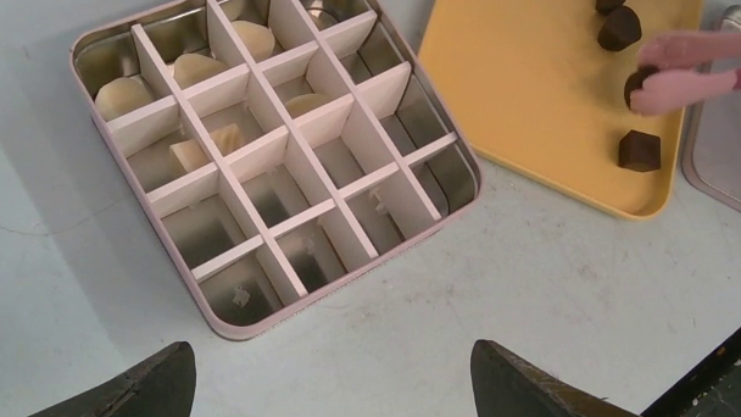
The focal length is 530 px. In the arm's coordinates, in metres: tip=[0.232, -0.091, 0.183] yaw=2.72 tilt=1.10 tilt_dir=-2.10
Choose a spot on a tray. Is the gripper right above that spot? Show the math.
Tray: at (251, 249)
Going straight down, the gripper lands at: (274, 374)
Offset right in the picture ≈ -0.018 m
Offset up in the picture ≈ 0.063 m
Picture right, in the arm's axes = (cos(yaw), sin(yaw)) = (cos(2.72), sin(2.72)) = (-0.912, 0.409)
Picture up, in the arm's axes = (-sin(yaw), cos(yaw)) = (-0.409, -0.912)
Move = offset right × picture right + offset up × picture up = -0.018 × (-0.912, 0.409) + 0.063 × (-0.409, -0.912) = (-0.009, -0.065) m
New position = tip + move = (0.232, -0.091) + (-0.009, -0.065) = (0.223, -0.156) m
Length of the move = √((-0.009)² + (-0.065)²) = 0.066 m
Lined up (within 0.02 m)? 0.066 ≥ 0.02, so no
